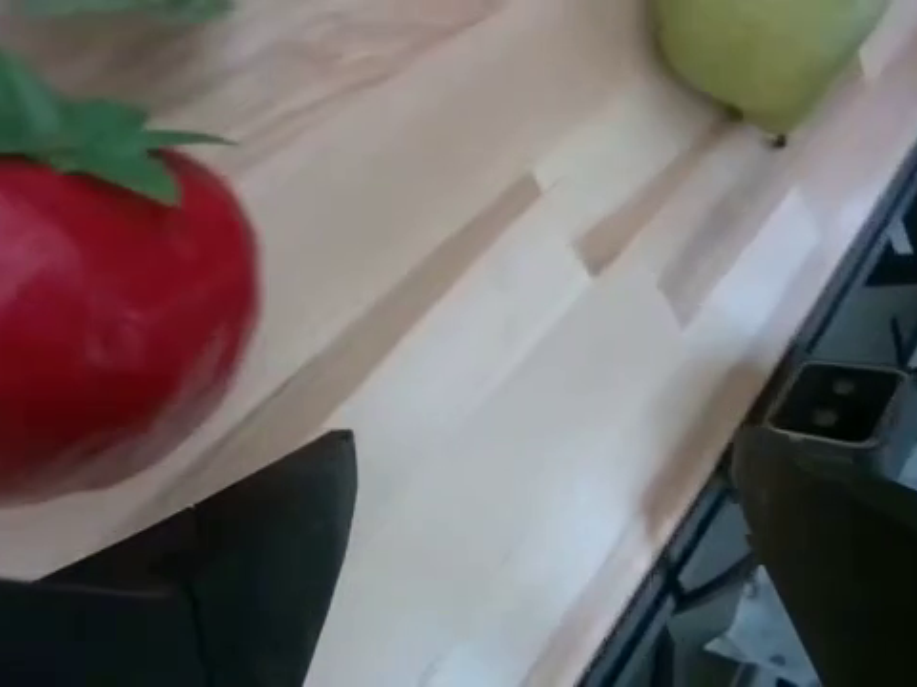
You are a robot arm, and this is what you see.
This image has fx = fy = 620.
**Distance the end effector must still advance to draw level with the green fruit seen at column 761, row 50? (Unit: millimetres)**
about 140 millimetres

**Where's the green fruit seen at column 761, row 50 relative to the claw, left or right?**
right

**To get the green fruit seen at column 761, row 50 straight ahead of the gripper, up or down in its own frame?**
up

